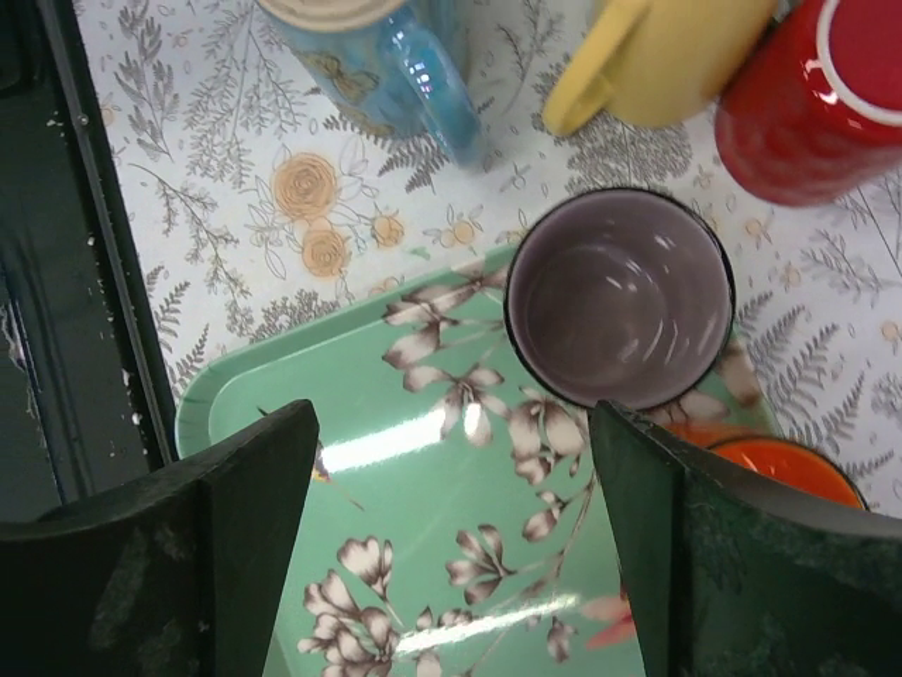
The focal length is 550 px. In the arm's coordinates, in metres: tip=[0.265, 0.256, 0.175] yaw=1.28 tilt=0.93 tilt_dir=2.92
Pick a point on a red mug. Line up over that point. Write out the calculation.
Red mug: pixel (809, 116)
Where the gripper would land: (481, 395)
Offset right in the image ≈ 0.140 m
Offset up in the image ≈ 0.115 m
Image right, in the arm's axes = (cos(yaw), sin(yaw)) = (cos(1.28), sin(1.28)) = (0.287, 0.958)
Image up, in the arm's axes = (-sin(yaw), cos(yaw)) = (-0.958, 0.287)
Move = offset right × image right + offset up × image up = 0.140 × (0.287, 0.958) + 0.115 × (-0.958, 0.287) = (-0.070, 0.167) m
Goal = tip + move = (0.265, 0.256) + (-0.070, 0.167) = (0.195, 0.423) m
Length of the move = √((-0.070)² + 0.167²) = 0.181 m
Already lined up (within 0.02 m)? 0.181 ≥ 0.02, so no
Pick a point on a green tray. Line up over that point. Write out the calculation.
Green tray: pixel (455, 553)
Where the gripper would land: (481, 395)
Offset right in the image ≈ -0.016 m
Offset up in the image ≈ -0.087 m
Image right, in the arm's axes = (cos(yaw), sin(yaw)) = (cos(1.28), sin(1.28)) = (0.287, 0.958)
Image up, in the arm's axes = (-sin(yaw), cos(yaw)) = (-0.958, 0.287)
Move = offset right × image right + offset up × image up = -0.016 × (0.287, 0.958) + (-0.087) × (-0.958, 0.287) = (0.079, -0.040) m
Goal = tip + move = (0.265, 0.256) + (0.079, -0.040) = (0.344, 0.216) m
Length of the move = √(0.079² + (-0.040)²) = 0.089 m
Already lined up (within 0.02 m)? 0.089 ≥ 0.02, so no
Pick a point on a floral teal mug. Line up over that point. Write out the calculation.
Floral teal mug: pixel (389, 59)
Where the gripper would land: (481, 395)
Offset right in the image ≈ -0.031 m
Offset up in the image ≈ 0.143 m
Image right, in the arm's axes = (cos(yaw), sin(yaw)) = (cos(1.28), sin(1.28)) = (0.287, 0.958)
Image up, in the arm's axes = (-sin(yaw), cos(yaw)) = (-0.958, 0.287)
Move = offset right × image right + offset up × image up = -0.031 × (0.287, 0.958) + 0.143 × (-0.958, 0.287) = (-0.146, 0.011) m
Goal = tip + move = (0.265, 0.256) + (-0.146, 0.011) = (0.119, 0.267) m
Length of the move = √((-0.146)² + 0.011²) = 0.146 m
Already lined up (within 0.02 m)? 0.146 ≥ 0.02, so no
